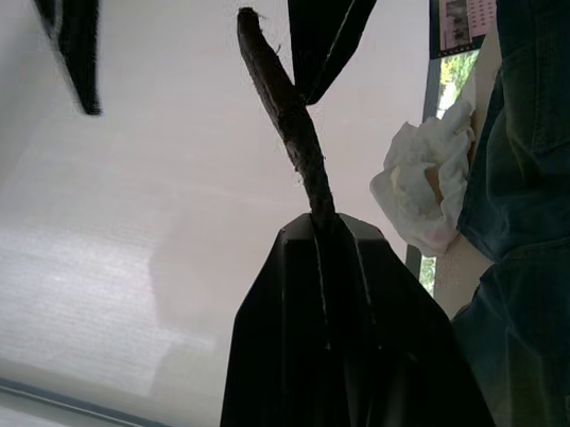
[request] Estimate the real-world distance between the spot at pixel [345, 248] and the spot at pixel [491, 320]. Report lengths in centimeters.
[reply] 36.2 centimeters
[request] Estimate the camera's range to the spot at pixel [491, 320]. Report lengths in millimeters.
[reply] 380 millimeters
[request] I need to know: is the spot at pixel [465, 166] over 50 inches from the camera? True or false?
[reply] false
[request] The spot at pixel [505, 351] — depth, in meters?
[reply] 0.338 meters
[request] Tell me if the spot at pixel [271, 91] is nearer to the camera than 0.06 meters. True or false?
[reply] false
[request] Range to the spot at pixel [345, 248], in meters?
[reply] 0.078 meters
